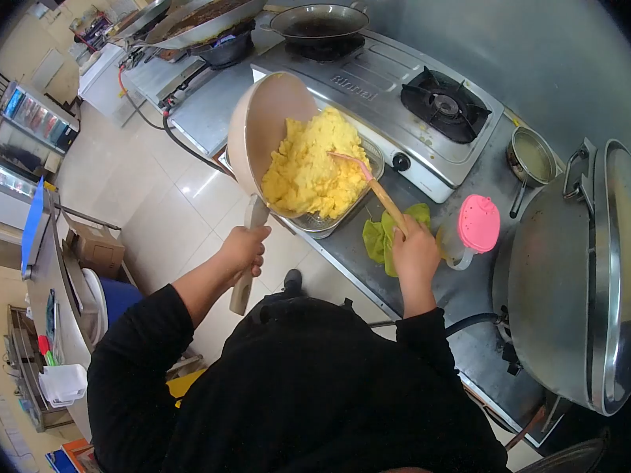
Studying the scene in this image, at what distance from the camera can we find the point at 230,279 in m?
0.318

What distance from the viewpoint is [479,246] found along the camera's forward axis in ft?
1.186

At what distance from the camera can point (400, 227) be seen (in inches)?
16.69

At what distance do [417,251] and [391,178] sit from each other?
0.902 ft

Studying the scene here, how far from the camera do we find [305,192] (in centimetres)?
49.8

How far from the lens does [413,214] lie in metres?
0.502

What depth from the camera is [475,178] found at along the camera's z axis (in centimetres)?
55.2

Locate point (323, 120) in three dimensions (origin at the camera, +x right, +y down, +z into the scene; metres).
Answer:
(0.019, -0.270, 0.517)

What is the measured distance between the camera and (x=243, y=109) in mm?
332

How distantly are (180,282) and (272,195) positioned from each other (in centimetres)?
29.2

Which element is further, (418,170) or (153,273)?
(153,273)

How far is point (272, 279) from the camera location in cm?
146.3

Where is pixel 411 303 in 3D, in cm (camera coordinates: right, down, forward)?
(15.5, 10.8, 36.1)

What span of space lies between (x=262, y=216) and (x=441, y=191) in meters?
0.396

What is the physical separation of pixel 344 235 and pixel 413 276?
0.240m

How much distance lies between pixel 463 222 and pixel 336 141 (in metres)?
0.319

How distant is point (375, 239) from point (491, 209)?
0.267 metres

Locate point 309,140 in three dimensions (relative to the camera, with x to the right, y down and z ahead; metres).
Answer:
(-0.014, -0.214, 0.513)

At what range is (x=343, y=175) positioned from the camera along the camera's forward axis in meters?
0.552
